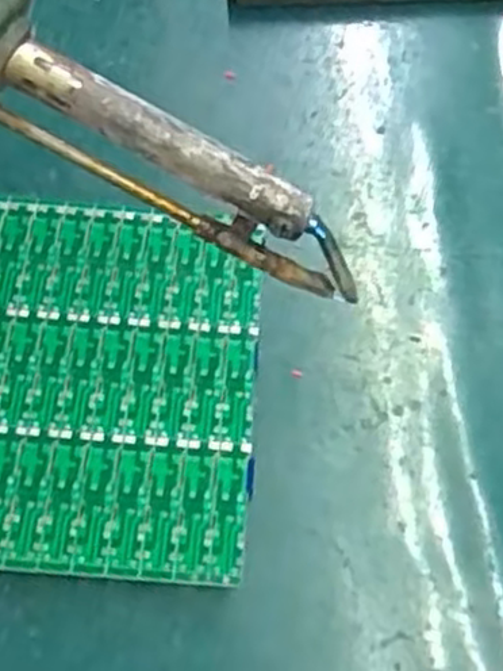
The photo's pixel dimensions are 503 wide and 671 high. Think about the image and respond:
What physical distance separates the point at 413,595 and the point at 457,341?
8.9 cm

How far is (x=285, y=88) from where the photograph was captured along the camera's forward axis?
14.01 inches

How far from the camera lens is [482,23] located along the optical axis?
0.367m

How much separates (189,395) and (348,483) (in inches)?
2.48

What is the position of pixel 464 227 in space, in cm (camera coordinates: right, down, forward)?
(8.4, -4.3, 34.5)

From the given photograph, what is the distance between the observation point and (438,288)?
0.339 m

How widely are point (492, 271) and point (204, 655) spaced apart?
0.170 metres

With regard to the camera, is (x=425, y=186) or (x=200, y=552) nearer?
(x=200, y=552)

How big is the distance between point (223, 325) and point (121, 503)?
6.8cm

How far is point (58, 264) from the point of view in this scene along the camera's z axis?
1.050ft

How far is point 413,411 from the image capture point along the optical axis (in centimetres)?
32.7

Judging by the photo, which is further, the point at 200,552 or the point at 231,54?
the point at 231,54

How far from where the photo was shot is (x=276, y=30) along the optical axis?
0.365m

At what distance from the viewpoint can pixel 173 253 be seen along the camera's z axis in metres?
0.323

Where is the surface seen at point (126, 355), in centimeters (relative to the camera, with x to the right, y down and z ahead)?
(-4.4, 0.6, 31.4)

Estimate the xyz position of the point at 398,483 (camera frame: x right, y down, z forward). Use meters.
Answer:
(0.051, 0.050, 0.321)

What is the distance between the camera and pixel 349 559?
1.029 feet

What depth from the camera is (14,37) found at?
0.647ft

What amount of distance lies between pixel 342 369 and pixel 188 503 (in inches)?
2.87

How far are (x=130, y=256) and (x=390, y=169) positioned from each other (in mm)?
111
